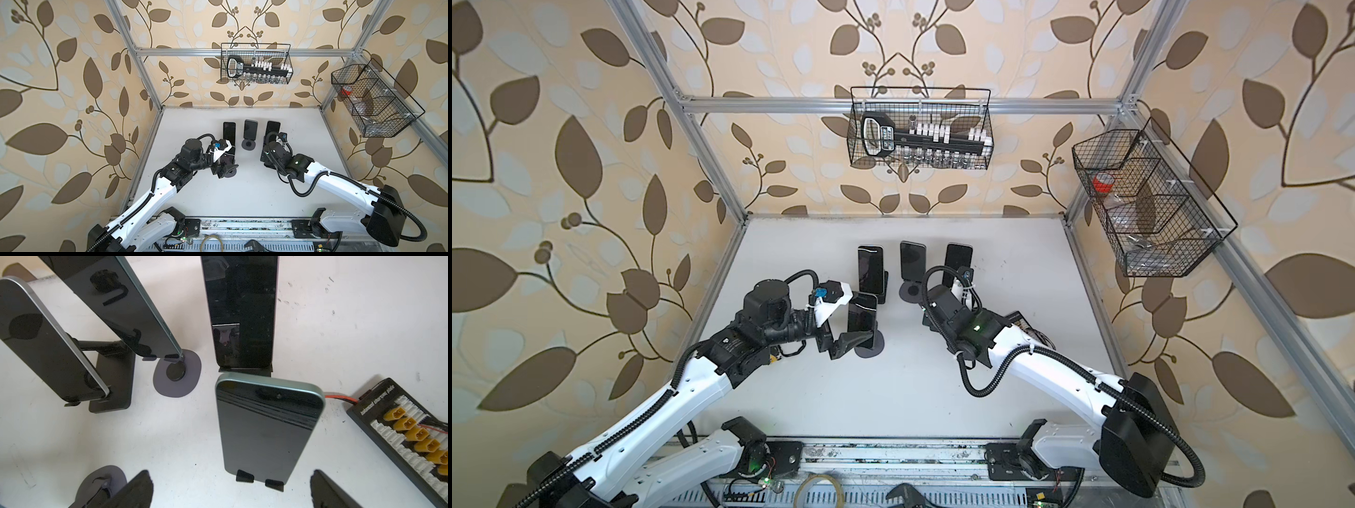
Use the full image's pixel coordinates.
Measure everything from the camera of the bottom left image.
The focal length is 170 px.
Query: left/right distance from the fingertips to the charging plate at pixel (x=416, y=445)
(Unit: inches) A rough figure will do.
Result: 9 inches right
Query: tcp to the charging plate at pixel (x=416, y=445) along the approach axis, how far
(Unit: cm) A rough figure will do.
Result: ~8 centimetres
